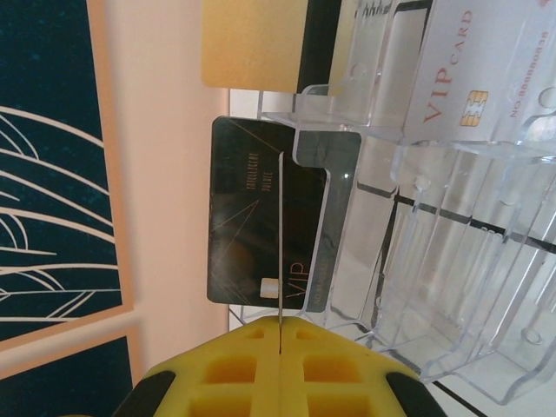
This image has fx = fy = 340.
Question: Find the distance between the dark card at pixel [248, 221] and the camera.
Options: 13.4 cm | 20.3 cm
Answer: 13.4 cm

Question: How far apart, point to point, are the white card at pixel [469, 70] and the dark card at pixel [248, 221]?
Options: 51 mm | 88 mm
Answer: 88 mm

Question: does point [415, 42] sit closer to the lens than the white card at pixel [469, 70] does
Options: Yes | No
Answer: No

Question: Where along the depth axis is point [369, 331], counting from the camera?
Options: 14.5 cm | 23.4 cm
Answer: 23.4 cm

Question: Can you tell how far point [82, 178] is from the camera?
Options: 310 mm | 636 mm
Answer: 310 mm

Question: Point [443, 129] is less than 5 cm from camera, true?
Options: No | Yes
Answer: No

